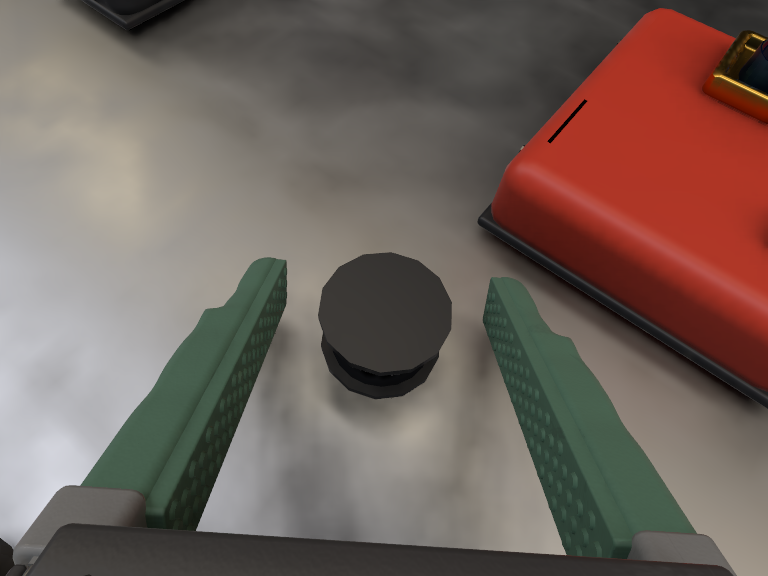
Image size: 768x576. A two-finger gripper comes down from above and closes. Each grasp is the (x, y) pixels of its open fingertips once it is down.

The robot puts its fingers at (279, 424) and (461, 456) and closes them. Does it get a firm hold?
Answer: No

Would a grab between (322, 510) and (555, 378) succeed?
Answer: No

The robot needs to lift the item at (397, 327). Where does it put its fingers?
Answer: [[289, 320], [474, 349]]

